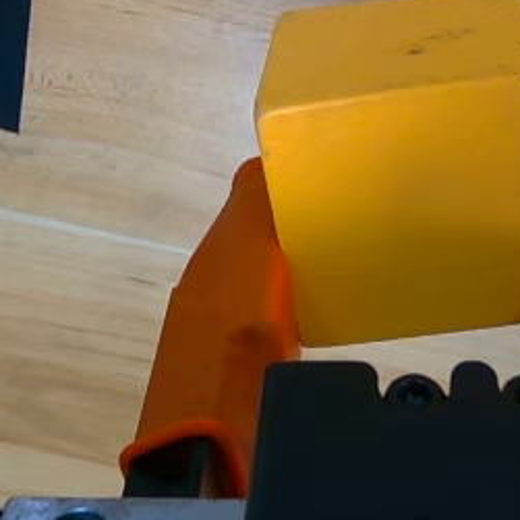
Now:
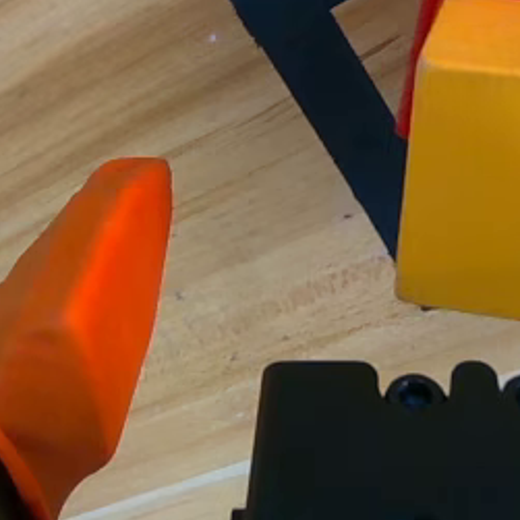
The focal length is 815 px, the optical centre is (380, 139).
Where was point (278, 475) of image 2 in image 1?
on the gripper
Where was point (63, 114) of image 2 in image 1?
out of view
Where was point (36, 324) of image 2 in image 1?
on the gripper
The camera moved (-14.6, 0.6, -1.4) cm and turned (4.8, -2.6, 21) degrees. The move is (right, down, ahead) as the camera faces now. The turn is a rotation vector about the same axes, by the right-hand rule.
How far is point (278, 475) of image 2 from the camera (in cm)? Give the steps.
Match in image 1: it moves with the camera, so can't triangulate
Depth ≈ 7.1 cm
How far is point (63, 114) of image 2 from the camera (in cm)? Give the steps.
Match in image 1: out of view, so can't triangulate
Depth ≈ 27.3 cm
